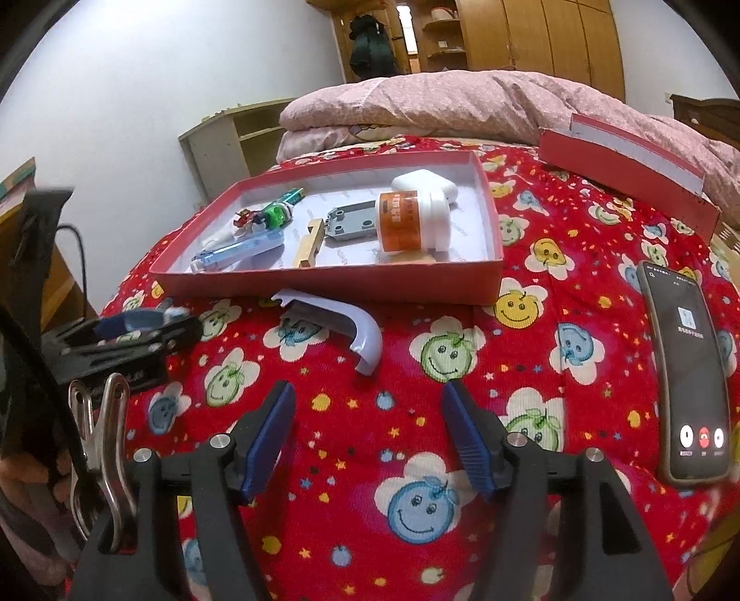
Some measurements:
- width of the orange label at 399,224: 2 centimetres
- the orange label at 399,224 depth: 16 centimetres
